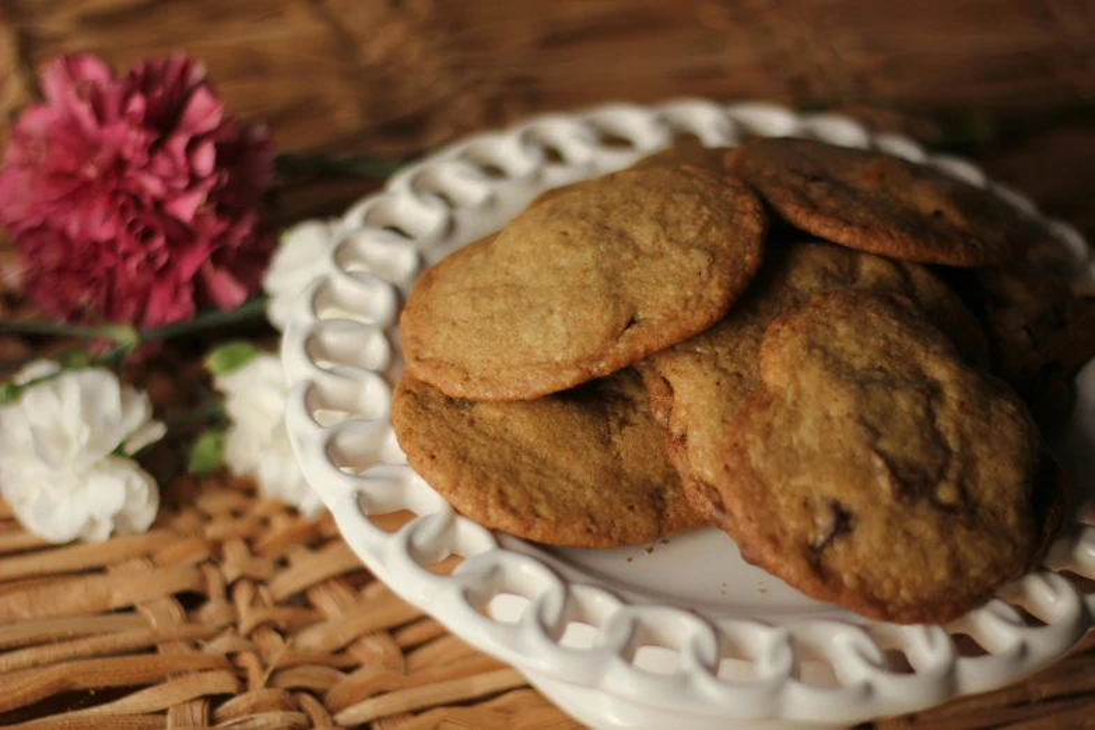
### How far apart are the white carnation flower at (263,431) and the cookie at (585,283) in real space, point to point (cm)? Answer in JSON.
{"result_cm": 9.3}

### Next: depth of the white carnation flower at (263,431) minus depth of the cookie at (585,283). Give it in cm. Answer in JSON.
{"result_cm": 5.1}

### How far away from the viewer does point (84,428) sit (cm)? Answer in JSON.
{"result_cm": 34.1}

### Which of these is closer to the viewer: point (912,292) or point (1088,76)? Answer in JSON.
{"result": "point (912,292)"}

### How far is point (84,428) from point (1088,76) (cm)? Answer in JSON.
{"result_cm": 34.7}

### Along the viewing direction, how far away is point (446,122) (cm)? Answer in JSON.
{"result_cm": 49.4}

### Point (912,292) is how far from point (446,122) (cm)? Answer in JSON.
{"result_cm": 21.7}

